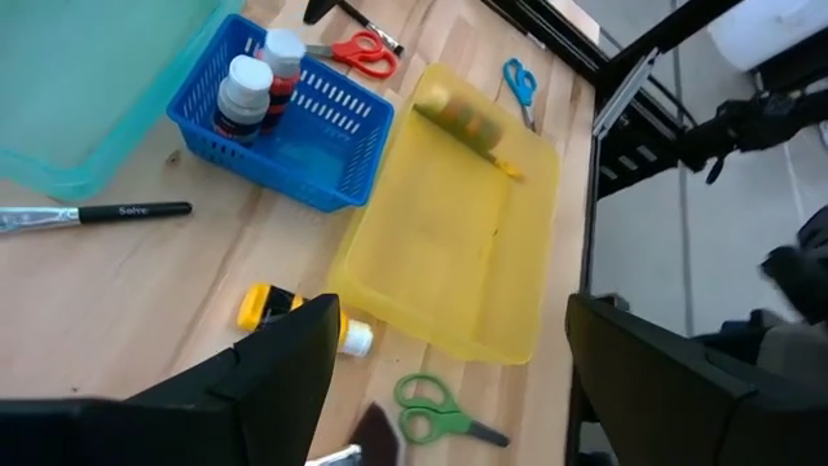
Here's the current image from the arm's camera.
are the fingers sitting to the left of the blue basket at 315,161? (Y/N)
N.
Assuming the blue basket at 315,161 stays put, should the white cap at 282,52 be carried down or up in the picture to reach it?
Down.
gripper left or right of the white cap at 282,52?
Right.
